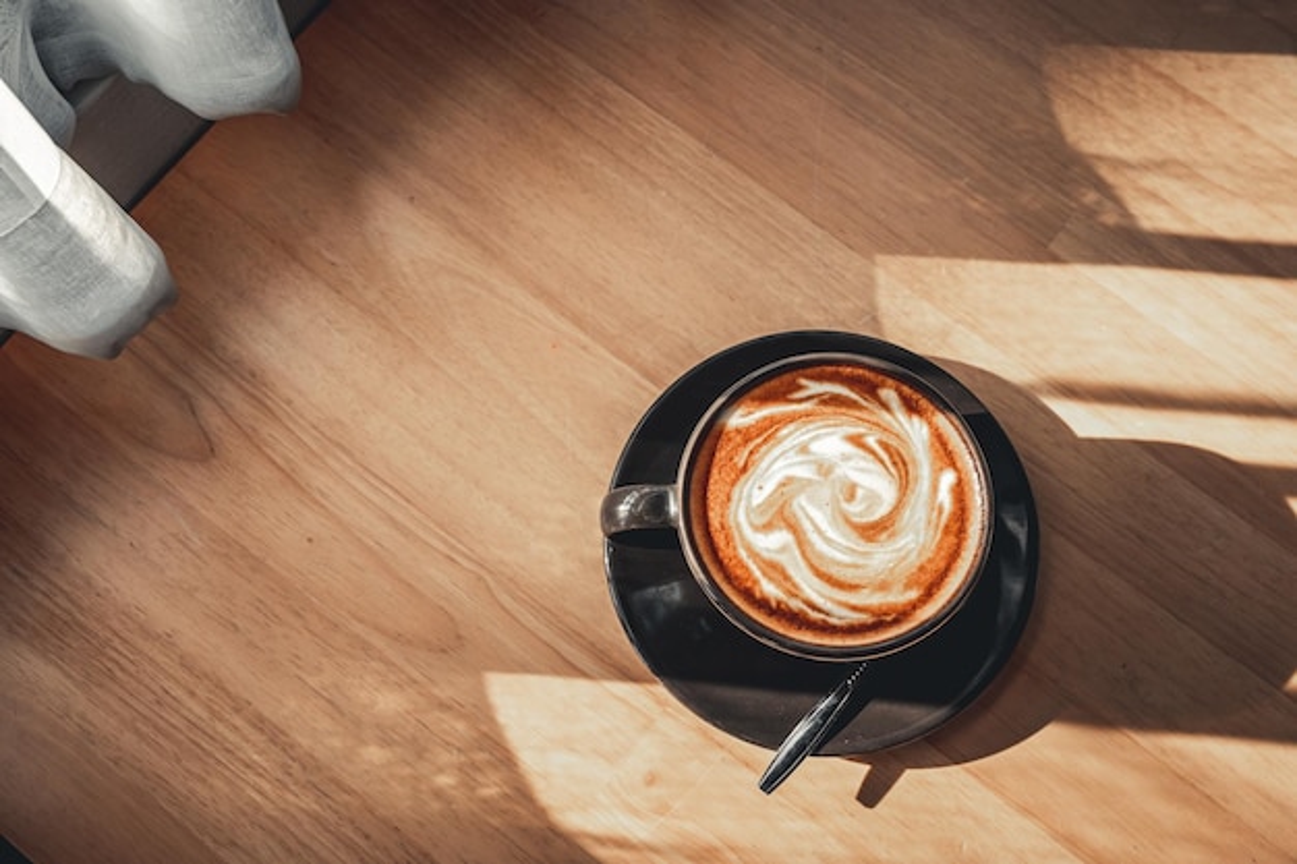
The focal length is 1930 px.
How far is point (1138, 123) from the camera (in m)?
0.735
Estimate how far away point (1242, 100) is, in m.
0.733
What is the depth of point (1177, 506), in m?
0.701
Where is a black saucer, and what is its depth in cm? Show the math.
Location: (767, 672)
Opposite edges: (606, 543), (1020, 635)
Span in the image = sqrt((1020 - 606)**2 + (635 - 543)**2) = 424 px
True span ~ 14.6 cm
Distance = focal length * true span / span in the image = 1930 * 14.6 / 424 = 66.5 cm
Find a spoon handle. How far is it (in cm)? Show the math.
Location: (809, 732)
Opposite edges: (761, 790), (867, 664)
Span in the image = sqrt((867 - 761)**2 + (790 - 664)**2) = 165 px
True span ~ 5.5 cm
Distance = focal length * true span / span in the image = 1930 * 5.5 / 165 = 64.3 cm
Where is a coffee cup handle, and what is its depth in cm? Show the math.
Location: (639, 508)
Opposite edges: (599, 516), (678, 502)
Span in the image = sqrt((678 - 599)**2 + (516 - 502)**2) = 80 px
True span ~ 2.6 cm
Distance = focal length * true span / span in the image = 1930 * 2.6 / 80 = 62.7 cm
